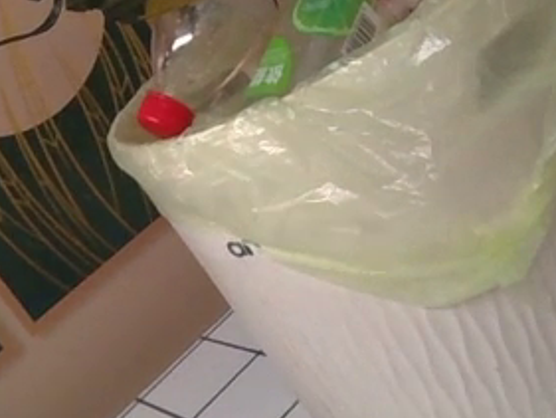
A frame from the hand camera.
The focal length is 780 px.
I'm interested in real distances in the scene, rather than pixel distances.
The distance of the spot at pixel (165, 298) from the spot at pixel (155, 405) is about 168 millimeters.
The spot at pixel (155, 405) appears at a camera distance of 771 millimeters.
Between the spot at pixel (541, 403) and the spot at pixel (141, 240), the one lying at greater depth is the spot at pixel (141, 240).
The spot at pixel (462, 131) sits 340 millimeters from the camera.
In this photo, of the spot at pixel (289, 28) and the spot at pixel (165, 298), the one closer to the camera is the spot at pixel (289, 28).
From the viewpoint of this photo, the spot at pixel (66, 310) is 837 millimeters away.
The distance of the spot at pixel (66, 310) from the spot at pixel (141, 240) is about 120 millimeters.
